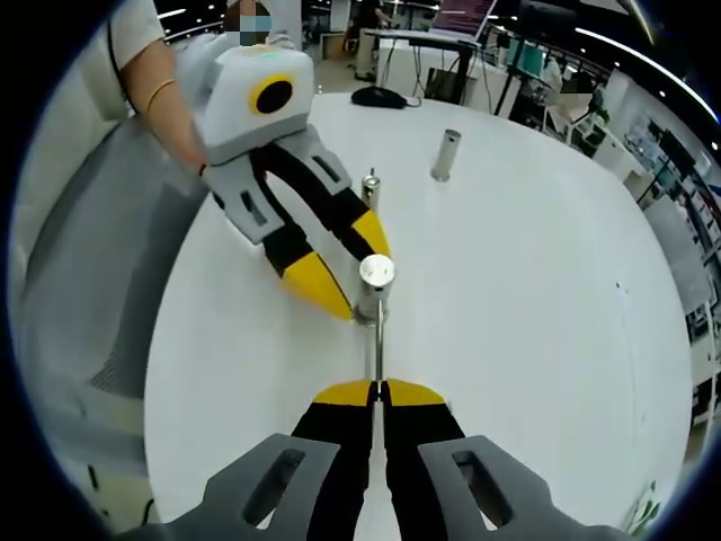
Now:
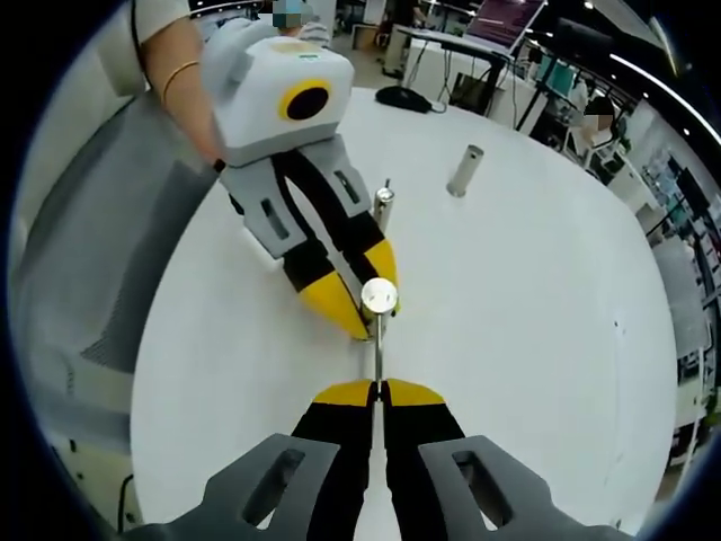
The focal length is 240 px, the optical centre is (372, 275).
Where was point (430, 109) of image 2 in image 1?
[406, 105]
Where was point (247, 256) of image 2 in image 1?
[244, 260]
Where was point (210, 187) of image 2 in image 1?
[201, 203]
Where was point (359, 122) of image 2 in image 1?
[338, 124]
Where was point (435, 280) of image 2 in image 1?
[430, 260]
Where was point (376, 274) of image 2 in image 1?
[371, 250]
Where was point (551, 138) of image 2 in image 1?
[530, 119]
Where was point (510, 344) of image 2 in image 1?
[514, 314]
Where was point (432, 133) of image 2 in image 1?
[409, 126]
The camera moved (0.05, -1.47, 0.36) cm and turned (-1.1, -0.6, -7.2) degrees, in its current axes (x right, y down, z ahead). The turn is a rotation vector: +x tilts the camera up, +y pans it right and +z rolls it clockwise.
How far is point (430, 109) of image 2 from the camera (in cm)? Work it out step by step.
Same point in image 1: (406, 105)
Lens distortion: too large to triangulate
Estimated depth: about 37.8 cm
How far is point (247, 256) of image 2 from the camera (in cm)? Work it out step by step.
Same point in image 1: (244, 260)
Lens distortion: too large to triangulate
Estimated depth: about 19.3 cm
